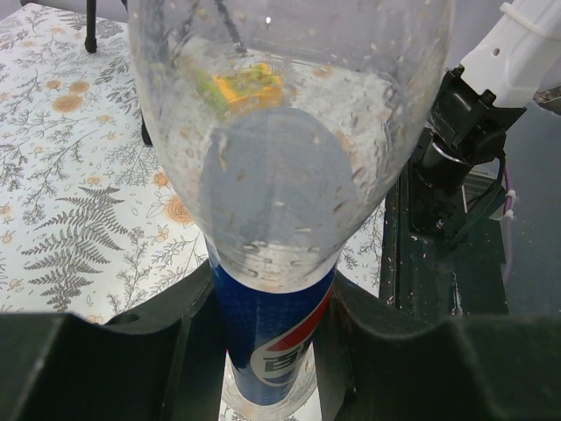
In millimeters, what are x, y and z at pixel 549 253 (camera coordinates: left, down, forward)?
(-339, 48, 417)

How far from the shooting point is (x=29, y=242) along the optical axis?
14.27 inches

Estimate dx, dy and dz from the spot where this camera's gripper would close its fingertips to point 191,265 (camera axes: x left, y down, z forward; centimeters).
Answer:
(8.6, 3.7, 21.5)

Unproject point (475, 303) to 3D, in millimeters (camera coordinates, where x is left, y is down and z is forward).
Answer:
(-218, 97, 368)

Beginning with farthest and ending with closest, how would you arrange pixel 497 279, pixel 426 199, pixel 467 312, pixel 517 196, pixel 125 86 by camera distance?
pixel 125 86 → pixel 517 196 → pixel 426 199 → pixel 497 279 → pixel 467 312

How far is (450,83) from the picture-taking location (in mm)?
367

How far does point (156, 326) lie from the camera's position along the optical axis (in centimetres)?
6.7

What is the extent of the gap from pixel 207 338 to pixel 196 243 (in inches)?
11.61

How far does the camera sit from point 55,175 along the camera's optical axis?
417 mm

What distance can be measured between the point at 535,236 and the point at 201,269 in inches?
18.75

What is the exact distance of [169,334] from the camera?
62 millimetres

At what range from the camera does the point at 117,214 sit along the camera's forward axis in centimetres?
39.3

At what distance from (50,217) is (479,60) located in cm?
48.3

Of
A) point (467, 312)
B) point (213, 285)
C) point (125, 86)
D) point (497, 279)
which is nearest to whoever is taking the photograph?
point (213, 285)

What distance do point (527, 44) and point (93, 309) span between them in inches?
18.26

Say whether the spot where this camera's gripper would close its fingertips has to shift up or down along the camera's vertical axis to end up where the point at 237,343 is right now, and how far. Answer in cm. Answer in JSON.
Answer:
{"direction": "down", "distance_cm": 2.4}

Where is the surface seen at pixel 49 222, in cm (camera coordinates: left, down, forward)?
(24.9, 1.0, 37.9)

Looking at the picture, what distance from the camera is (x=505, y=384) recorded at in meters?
0.030

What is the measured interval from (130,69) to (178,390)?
1.963ft

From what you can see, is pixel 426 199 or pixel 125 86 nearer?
pixel 426 199

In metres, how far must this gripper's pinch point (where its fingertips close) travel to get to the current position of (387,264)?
0.278

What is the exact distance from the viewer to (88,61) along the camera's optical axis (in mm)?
560

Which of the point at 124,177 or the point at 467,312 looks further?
the point at 124,177

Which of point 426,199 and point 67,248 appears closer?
point 67,248

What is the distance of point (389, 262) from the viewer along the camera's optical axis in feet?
1.287

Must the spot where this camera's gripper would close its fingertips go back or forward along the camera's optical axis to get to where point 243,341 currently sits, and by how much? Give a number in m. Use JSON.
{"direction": "back", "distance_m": 0.044}

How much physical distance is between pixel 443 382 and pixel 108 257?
1.243ft
